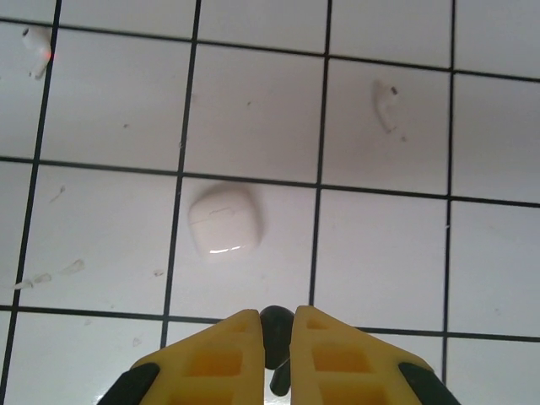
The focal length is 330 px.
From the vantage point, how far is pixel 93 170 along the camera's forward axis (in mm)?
232

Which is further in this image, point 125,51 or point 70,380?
point 125,51

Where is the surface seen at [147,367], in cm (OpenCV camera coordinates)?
(-2.3, 3.0, 6.2)

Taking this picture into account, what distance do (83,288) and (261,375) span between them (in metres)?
0.21

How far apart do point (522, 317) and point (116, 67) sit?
35.0cm

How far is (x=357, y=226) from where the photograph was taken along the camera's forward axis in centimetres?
24.2

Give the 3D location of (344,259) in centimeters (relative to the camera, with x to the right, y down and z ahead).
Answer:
(5.4, 3.8, 23.9)

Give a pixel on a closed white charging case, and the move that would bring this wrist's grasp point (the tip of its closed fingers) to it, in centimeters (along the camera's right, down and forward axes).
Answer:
(223, 221), offset (-3.3, -2.4, 12.8)

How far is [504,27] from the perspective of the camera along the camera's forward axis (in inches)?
10.42

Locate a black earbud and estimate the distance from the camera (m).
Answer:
[273,333], 0.089 m

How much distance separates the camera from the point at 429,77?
256 mm

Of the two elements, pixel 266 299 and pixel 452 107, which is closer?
pixel 266 299

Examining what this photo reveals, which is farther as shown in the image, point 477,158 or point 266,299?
point 477,158

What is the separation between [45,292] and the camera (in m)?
0.22

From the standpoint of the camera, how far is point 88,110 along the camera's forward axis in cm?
23.6

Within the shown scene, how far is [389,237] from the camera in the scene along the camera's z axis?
0.798 ft

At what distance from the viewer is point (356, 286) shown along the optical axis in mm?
238

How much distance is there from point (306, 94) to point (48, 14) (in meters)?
0.20

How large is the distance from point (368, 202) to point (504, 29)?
182 millimetres
